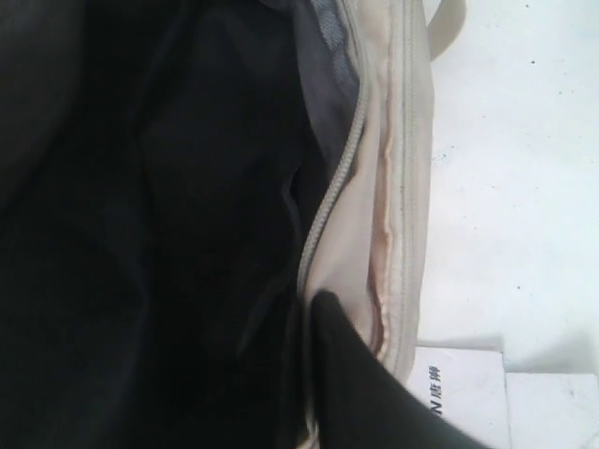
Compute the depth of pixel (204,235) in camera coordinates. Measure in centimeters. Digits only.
23.0

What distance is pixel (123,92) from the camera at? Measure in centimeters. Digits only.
25.1

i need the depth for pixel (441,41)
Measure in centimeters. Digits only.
28.9

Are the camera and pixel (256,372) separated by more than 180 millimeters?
no

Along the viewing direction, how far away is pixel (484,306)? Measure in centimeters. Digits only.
23.0

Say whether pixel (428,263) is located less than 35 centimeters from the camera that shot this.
yes

